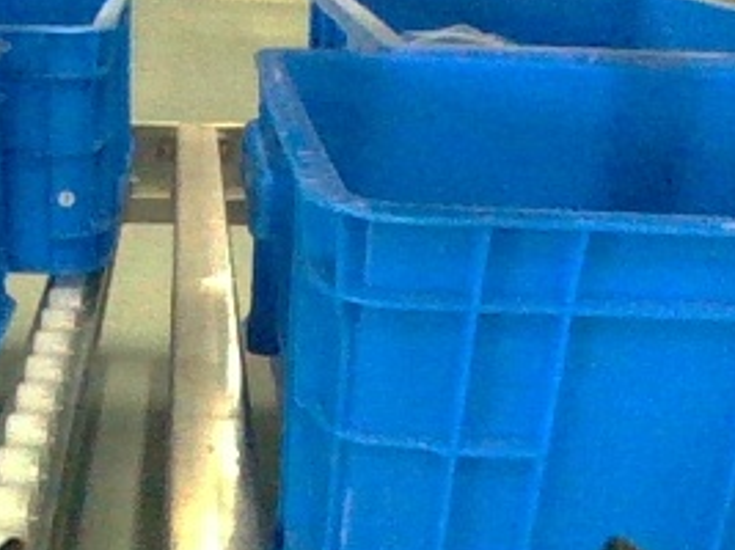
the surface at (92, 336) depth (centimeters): 69
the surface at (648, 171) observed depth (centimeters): 70
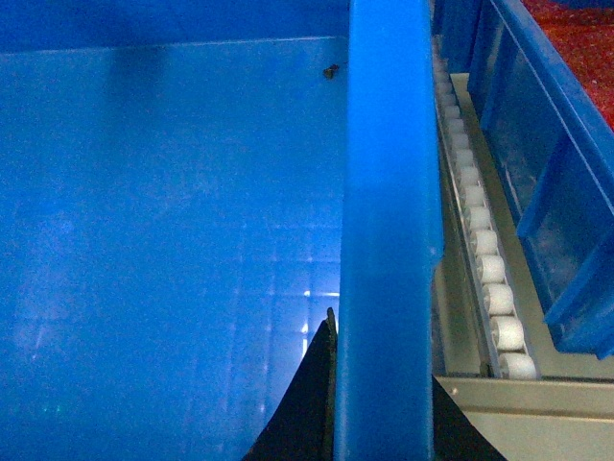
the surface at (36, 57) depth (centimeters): 30
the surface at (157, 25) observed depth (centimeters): 27
